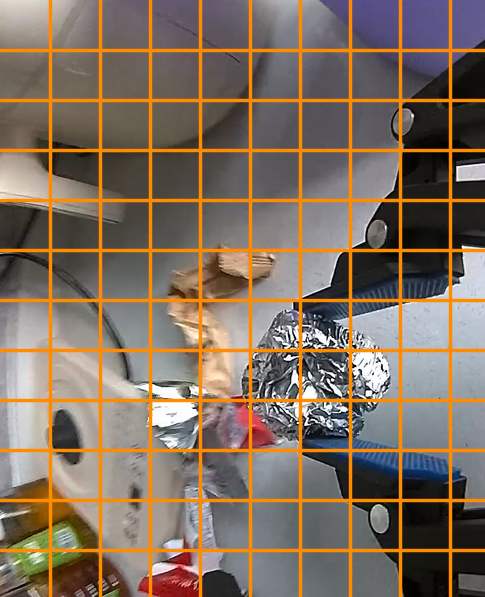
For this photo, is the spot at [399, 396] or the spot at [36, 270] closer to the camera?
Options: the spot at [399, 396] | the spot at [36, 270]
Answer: the spot at [399, 396]
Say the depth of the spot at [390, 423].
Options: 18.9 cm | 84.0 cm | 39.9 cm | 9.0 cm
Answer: 18.9 cm
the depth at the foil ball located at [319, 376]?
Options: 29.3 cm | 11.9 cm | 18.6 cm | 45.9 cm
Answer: 11.9 cm
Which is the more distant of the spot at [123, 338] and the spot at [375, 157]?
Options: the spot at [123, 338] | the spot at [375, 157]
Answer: the spot at [123, 338]
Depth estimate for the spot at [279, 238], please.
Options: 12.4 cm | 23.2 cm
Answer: 23.2 cm
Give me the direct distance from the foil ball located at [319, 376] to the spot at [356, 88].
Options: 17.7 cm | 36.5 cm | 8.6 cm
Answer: 17.7 cm
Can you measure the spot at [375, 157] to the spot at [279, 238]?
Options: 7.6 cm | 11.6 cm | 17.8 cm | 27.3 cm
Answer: 7.6 cm
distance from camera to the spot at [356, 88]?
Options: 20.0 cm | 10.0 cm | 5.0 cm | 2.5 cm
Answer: 20.0 cm
